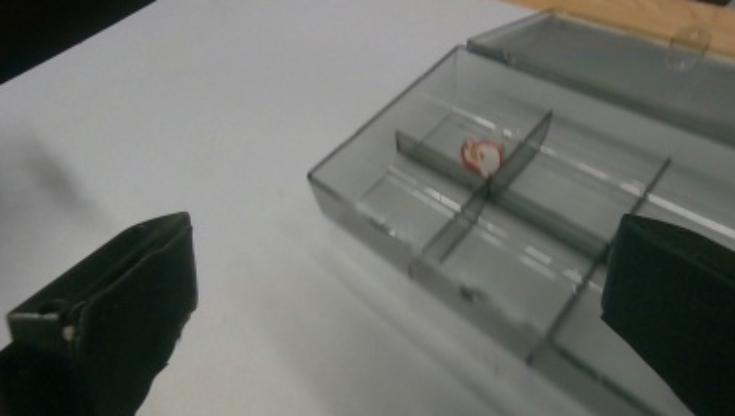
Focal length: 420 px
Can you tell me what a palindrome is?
A palindrome is a word or phrase that reads the same forwards and backwards, such as 'level'.

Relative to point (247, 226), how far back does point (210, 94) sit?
8.2 cm

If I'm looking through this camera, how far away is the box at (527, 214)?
21.7 cm

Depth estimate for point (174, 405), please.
19.0 cm

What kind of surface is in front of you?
It's a plain, smooth white surface, like a tabletop.

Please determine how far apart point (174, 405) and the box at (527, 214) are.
19.3 cm

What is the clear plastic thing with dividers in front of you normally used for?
Sorting and storing small items

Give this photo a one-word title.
Compartments

